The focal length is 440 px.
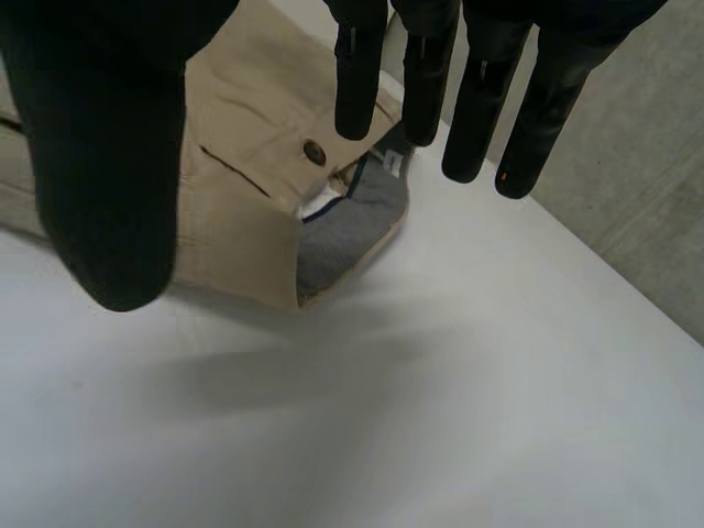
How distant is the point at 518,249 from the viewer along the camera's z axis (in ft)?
1.395

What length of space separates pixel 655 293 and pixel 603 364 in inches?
10.64

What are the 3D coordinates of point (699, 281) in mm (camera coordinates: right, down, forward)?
(391, 23, 478)

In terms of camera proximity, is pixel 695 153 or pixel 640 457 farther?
pixel 695 153

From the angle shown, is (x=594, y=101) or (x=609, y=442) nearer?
(x=609, y=442)

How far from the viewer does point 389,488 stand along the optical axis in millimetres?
159

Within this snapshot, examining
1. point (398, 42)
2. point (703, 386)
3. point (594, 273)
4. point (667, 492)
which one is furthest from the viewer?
point (398, 42)

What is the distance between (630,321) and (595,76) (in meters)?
0.336

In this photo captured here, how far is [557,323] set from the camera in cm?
32.1

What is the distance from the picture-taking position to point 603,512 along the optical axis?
0.653 ft

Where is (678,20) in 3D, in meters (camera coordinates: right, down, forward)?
(0.378, -0.275, 0.493)

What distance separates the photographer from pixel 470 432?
0.197 m

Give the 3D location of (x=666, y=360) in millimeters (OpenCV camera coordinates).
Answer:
(283, 89, 381)

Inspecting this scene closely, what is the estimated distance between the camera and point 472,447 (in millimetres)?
191

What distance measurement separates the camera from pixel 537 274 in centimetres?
38.9

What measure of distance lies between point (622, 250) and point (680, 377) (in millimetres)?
212

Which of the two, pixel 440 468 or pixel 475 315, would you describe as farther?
pixel 475 315

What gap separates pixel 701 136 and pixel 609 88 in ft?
0.401

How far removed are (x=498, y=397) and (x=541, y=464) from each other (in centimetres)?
3.6

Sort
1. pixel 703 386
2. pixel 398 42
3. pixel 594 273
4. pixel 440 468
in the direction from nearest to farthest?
pixel 440 468
pixel 703 386
pixel 594 273
pixel 398 42

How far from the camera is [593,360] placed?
30.9cm

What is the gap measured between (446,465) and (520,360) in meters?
0.106

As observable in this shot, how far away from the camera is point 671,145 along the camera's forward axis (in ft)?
1.633
